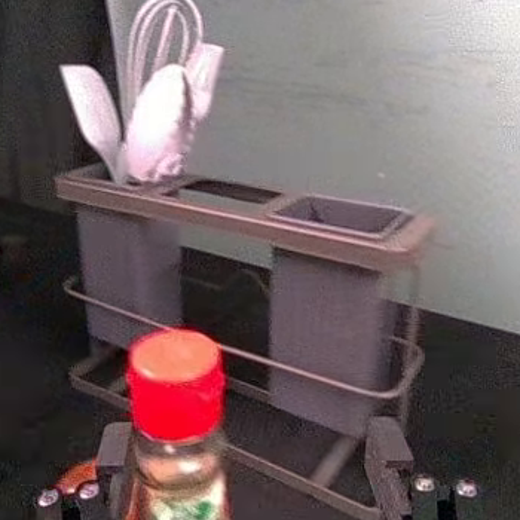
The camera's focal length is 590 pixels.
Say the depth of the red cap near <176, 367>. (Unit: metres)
0.18 metres
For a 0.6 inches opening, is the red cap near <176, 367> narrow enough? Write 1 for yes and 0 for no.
0
